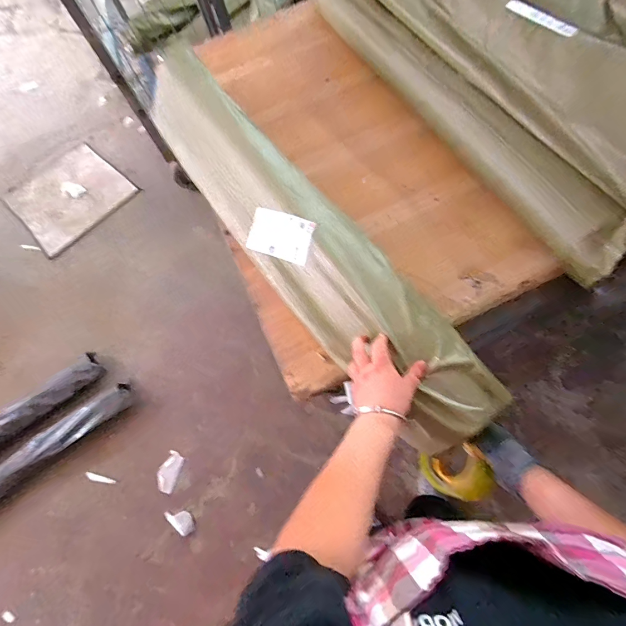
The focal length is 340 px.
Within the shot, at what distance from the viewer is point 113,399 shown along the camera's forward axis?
1349 mm

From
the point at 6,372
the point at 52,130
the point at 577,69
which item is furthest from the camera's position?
the point at 52,130

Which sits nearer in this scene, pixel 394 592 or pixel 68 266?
pixel 394 592

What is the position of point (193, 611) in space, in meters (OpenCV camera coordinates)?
(-0.381, 0.950, 1.074)

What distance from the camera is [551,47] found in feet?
1.736

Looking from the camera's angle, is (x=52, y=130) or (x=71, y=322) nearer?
(x=71, y=322)

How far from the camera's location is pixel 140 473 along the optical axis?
1252mm

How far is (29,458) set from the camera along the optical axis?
1.296 meters

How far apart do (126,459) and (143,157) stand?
5.115ft

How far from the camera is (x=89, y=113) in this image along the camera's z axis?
2.082 meters

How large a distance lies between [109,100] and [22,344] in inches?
59.78

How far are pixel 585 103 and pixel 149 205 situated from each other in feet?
5.709

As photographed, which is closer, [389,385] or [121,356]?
[389,385]

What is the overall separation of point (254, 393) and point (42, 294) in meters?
1.228

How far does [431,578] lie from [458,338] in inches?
12.87

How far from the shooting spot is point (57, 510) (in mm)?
1231

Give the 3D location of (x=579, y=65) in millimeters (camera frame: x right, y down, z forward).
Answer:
(400, -370, 506)

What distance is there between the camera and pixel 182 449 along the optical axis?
4.181 feet

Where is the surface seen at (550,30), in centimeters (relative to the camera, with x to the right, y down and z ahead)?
(37.1, -44.2, 52.7)

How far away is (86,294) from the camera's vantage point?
1.671m

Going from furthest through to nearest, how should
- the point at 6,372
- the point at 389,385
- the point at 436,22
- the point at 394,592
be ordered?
the point at 6,372 → the point at 436,22 → the point at 389,385 → the point at 394,592

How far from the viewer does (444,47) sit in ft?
2.095

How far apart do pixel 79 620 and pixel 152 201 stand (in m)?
1.703
